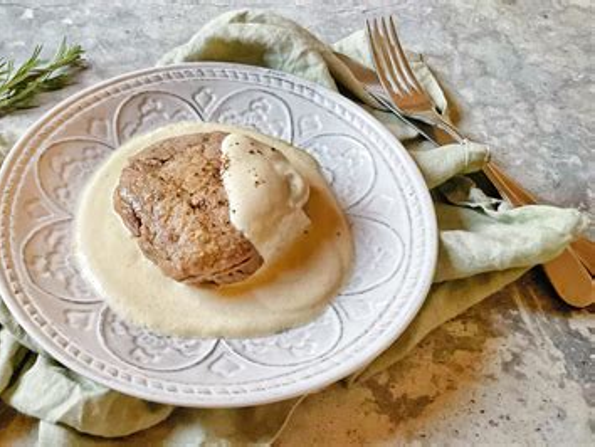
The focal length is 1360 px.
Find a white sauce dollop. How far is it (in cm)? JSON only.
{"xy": [264, 194], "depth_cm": 71.3}
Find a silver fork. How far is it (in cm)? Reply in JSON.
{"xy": [402, 76], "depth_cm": 84.3}
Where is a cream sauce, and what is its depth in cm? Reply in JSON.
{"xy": [222, 305], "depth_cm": 70.3}
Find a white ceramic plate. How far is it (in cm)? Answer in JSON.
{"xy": [212, 363], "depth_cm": 67.9}
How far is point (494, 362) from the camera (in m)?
0.72
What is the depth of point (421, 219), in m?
0.74
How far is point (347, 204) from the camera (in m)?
0.77
